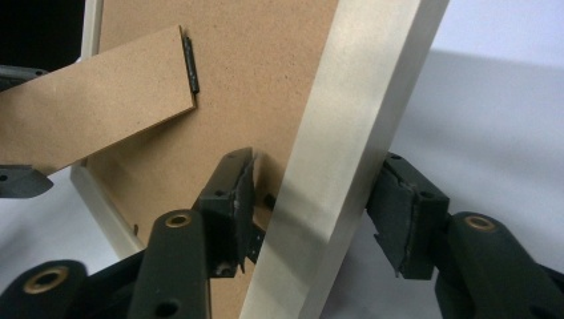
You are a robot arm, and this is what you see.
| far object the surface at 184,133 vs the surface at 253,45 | the surface at 184,133 |
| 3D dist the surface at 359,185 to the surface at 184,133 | 11 cm |
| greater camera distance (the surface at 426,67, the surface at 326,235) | the surface at 426,67 |
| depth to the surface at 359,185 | 8 cm |
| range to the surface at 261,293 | 10 cm |
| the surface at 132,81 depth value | 15 cm |
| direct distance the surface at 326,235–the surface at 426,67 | 15 cm |
